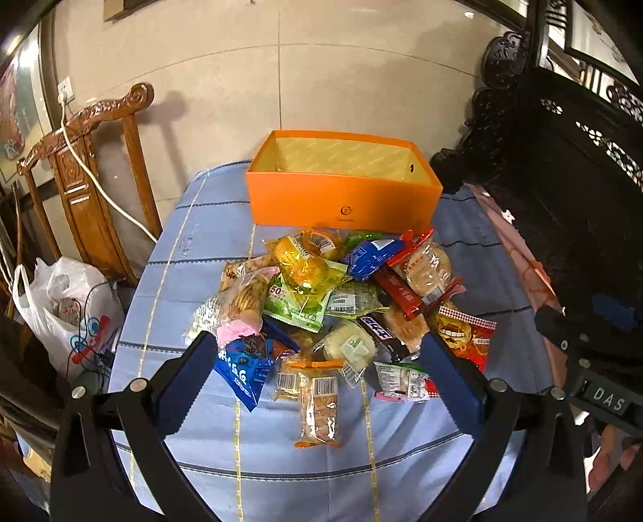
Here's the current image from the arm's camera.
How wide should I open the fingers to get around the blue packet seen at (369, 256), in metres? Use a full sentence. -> The blue packet seen at (369, 256) measures 0.041 metres across.
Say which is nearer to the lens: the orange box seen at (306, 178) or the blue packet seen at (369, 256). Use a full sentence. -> In this photo, of the orange box seen at (306, 178) and the blue packet seen at (369, 256), the one closer to the camera is the blue packet.
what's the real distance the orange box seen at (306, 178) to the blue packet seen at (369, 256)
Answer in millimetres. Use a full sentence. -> A straight line from the orange box seen at (306, 178) to the blue packet seen at (369, 256) would be 163 millimetres long.
